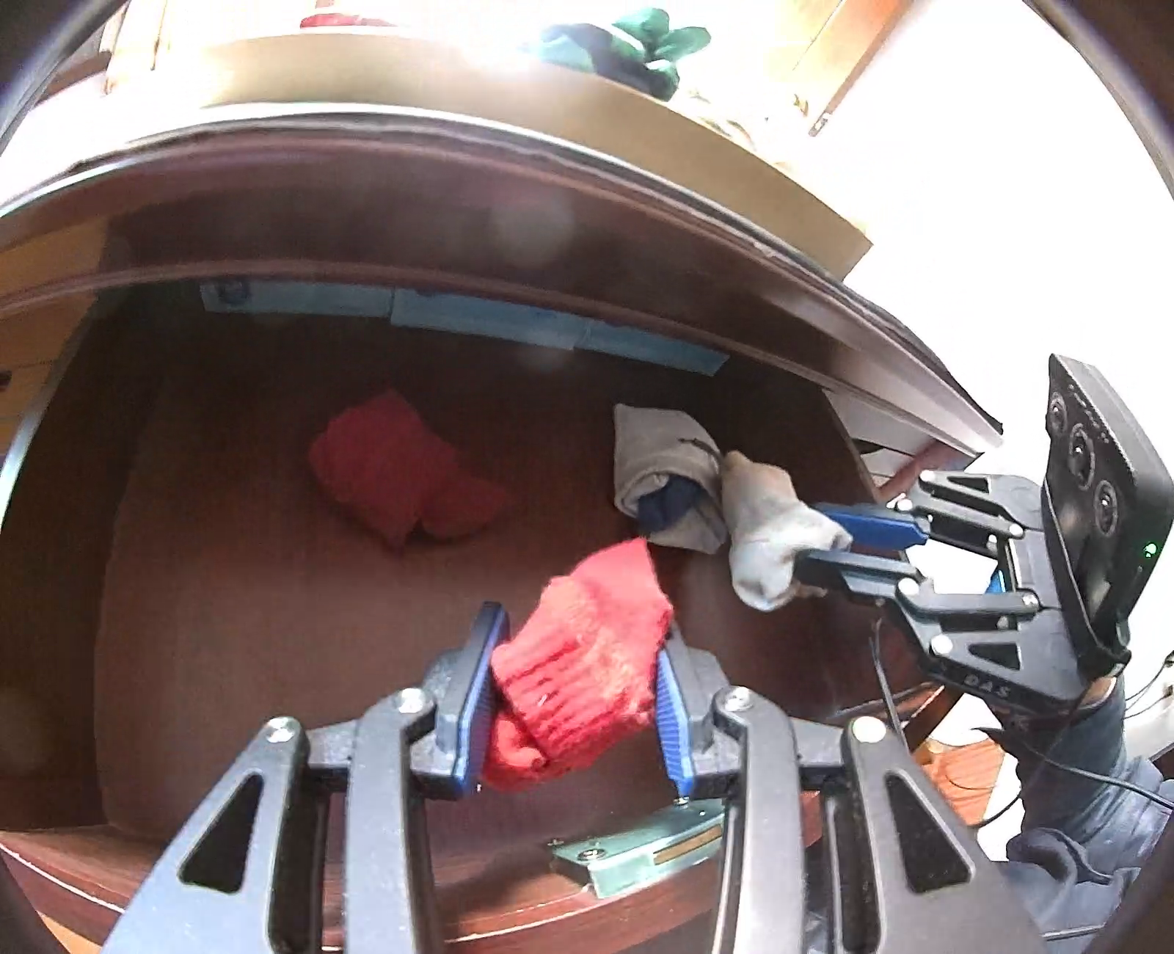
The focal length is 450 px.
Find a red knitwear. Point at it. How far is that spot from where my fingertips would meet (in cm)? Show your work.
Where the fingertips would meet: at (575, 619), depth ≈ 13.1 cm
Red knitwear: at (577, 674), depth ≈ 9.6 cm
Forward = object depth − fingertip depth = 9.6 − 13.1 = -3.5 cm
Right of the fingertips ≈ 0.0 cm
Down from the fingertips ≈ 0.4 cm
Straight-line distance = √(forward² + right² + down²) = √((-3.5)² + 0.0² + 0.4²) = 3.5 cm
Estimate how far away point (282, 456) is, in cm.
18.6
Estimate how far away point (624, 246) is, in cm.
12.5
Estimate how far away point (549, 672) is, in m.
0.096
